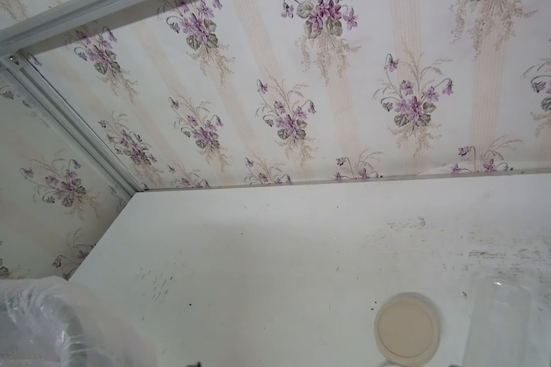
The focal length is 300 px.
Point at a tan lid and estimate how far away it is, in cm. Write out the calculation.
Position in the image: (405, 321)
Endpoints: (374, 331), (438, 331)
Apparent span = 438 - 374 = 64 px
Actual span ~ 8.1 cm
Distance from the camera = focal length * actual span / apparent span = 300 * 8.1 / 64 = 38.0 cm
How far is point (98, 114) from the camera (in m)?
0.697
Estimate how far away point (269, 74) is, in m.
0.548
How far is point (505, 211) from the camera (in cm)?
46.9
